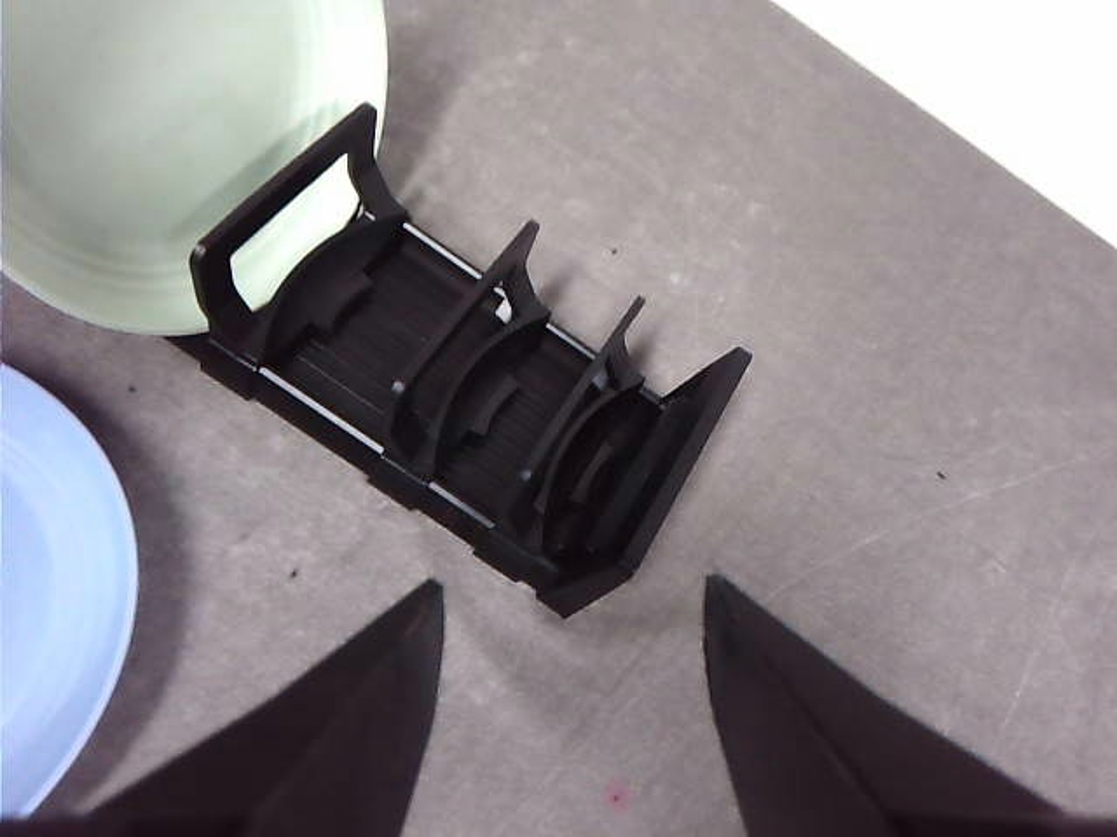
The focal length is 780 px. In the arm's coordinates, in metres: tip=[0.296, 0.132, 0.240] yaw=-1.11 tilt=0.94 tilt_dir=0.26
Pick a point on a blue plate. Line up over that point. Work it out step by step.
Blue plate: at (67, 558)
Spot straight below the gripper: (418, 770)
Error right in the image ≈ -0.133 m
Error up in the image ≈ 0.060 m
Image right, in the arm's axes = (cos(yaw), sin(yaw)) = (cos(-1.11), sin(-1.11)) = (0.445, -0.896)
Image up, in the arm's axes = (-sin(yaw), cos(yaw)) = (0.896, 0.445)
Move = error right · image right + error up · image up = -0.133 · (0.445, -0.896) + 0.060 · (0.896, 0.445) = (-0.005, 0.146) m
Target = tip + move = (0.296, 0.132) + (-0.005, 0.146) = (0.291, 0.278) m
Length of the move = √((-0.005)² + 0.146²) = 0.146 m
Lined up before the move (within 0.02 m)? 0.146 ≥ 0.02, so no
